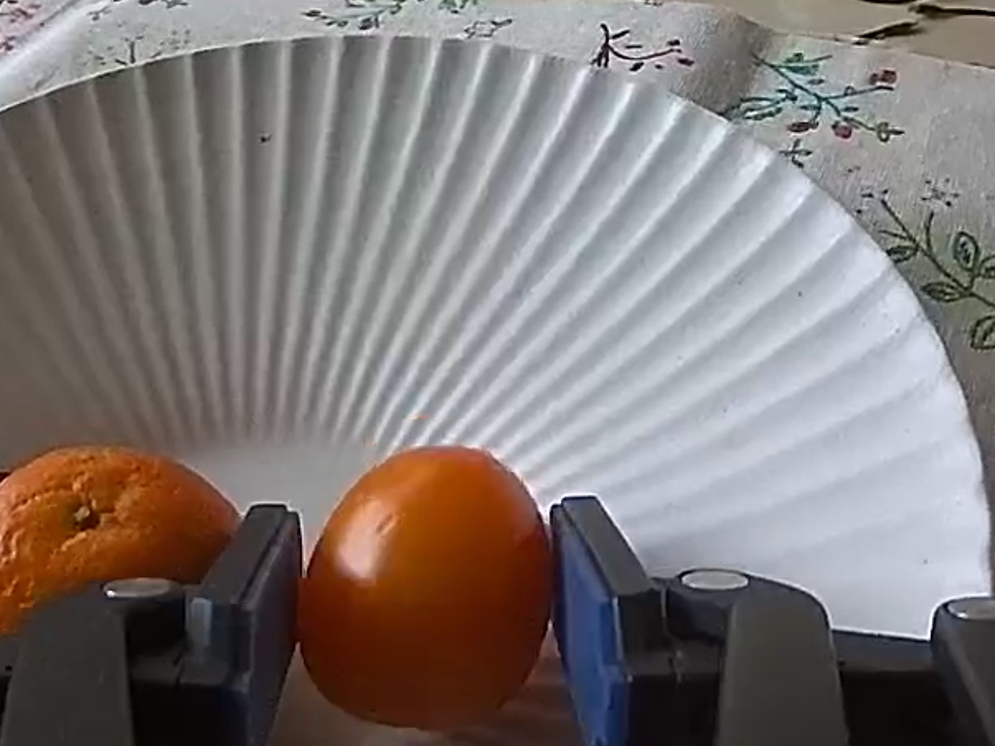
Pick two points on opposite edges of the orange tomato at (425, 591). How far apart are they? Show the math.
True span ~ 3.1 cm
Opposite edges: (425, 449), (425, 728)
Span in the image = 728 - 449 = 279 px
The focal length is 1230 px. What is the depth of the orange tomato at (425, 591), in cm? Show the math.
Distance from the camera = focal length * true span / span in the image = 1230 * 3.1 / 279 = 13.7 cm
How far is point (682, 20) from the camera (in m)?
0.284
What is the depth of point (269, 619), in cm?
11.0
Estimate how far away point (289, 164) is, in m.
0.226
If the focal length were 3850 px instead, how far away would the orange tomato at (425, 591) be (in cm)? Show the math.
Distance from the camera = focal length * true span / span in the image = 3850 * 3.1 / 279 = 42.8 cm
